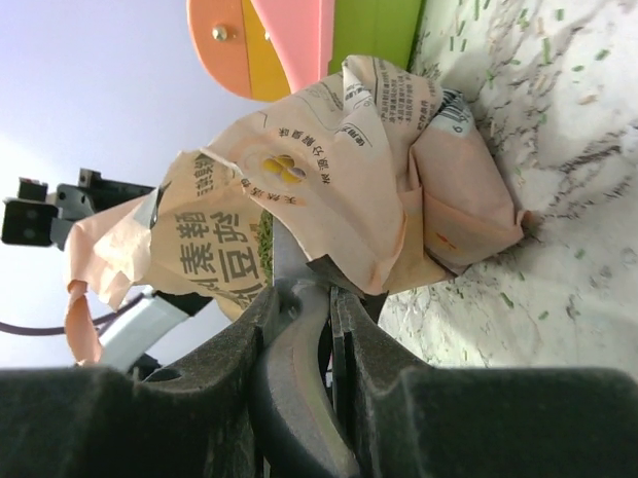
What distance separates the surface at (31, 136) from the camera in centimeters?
85.7 centimeters
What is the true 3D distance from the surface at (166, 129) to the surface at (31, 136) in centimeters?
28.6 centimeters
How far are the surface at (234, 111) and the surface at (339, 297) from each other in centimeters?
80.4 centimeters
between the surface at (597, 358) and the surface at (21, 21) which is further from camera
The surface at (21, 21)
